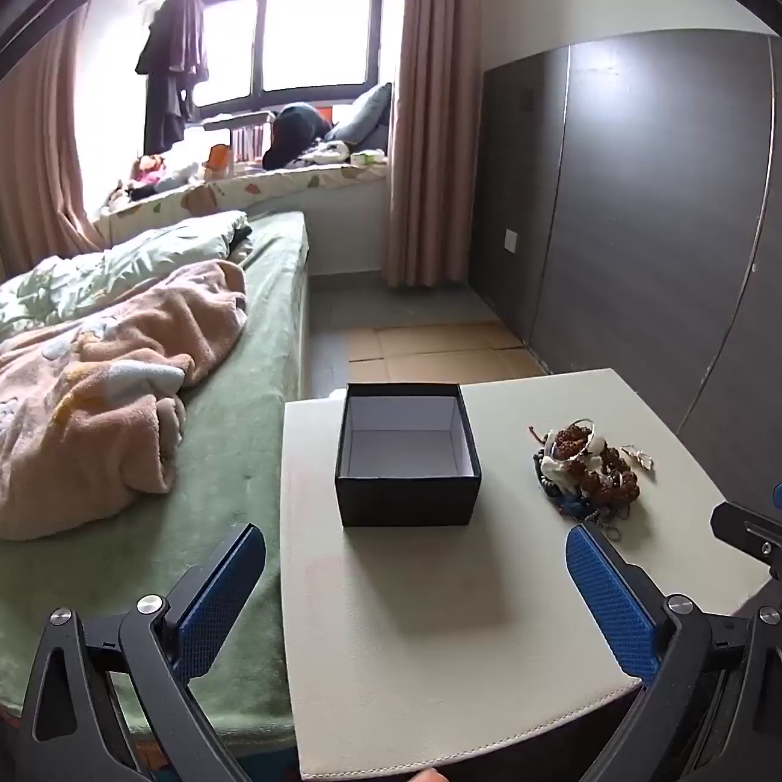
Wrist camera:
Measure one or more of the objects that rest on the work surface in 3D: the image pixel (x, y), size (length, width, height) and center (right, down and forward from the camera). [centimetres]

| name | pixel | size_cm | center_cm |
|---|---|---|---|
| black open box | [407, 455] | [12.1, 11.1, 5.7] | [1.0, 5.0, 30.6] |

